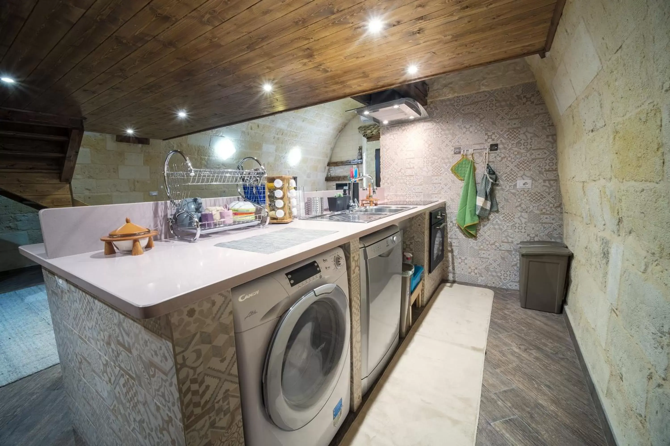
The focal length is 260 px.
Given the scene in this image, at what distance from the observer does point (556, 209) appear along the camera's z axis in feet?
8.59

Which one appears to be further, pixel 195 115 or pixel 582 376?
pixel 195 115

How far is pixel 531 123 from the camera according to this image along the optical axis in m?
2.64

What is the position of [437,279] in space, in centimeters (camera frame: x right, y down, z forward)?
(117, 64, 299)

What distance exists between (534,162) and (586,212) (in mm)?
1177

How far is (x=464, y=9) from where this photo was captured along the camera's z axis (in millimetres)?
1479

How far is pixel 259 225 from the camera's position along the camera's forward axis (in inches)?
64.7

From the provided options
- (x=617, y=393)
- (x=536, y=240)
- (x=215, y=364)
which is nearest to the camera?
(x=215, y=364)

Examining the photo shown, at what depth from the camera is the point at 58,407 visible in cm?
153

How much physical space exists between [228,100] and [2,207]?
4.22 meters

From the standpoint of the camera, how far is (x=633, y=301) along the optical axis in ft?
3.31

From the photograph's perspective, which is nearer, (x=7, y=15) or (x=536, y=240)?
(x=7, y=15)

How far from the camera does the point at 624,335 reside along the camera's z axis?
1.07 m

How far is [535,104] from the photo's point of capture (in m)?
2.60

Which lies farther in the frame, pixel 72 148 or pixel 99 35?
pixel 72 148

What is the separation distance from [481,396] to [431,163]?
245 cm

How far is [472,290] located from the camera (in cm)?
295

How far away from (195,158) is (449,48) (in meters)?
4.34

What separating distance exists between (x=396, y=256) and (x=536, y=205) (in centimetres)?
197

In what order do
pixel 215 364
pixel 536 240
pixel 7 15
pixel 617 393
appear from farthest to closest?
pixel 536 240 > pixel 7 15 > pixel 617 393 > pixel 215 364

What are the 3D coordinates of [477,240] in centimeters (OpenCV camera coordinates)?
(166, 21, 305)

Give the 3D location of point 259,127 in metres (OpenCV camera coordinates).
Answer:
(-1.45, -1.85, 5.05)

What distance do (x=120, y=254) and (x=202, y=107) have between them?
2773 millimetres
